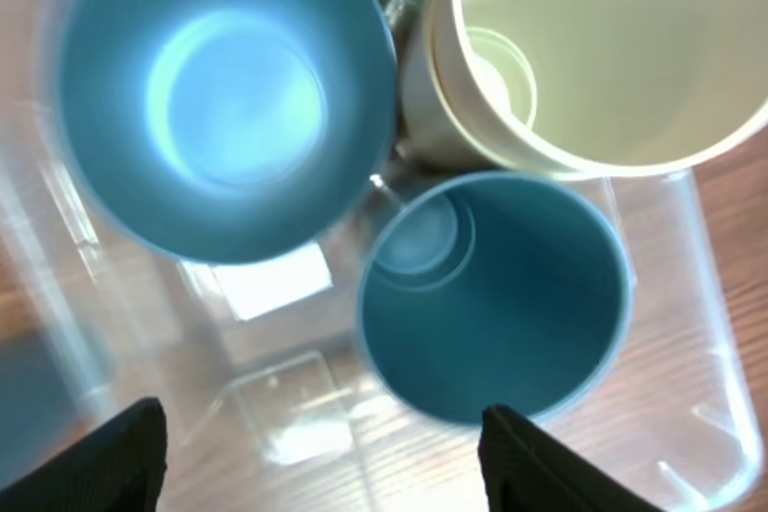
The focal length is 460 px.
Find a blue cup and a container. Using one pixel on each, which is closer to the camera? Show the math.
Blue cup: pixel (226, 94), depth ~ 28.7 cm
Container: pixel (219, 339), depth ~ 34.4 cm
Depths: 28.7 < 34.4
Closer: blue cup
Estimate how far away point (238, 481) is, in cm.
36.2
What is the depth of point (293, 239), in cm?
25.0
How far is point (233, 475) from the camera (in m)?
0.361
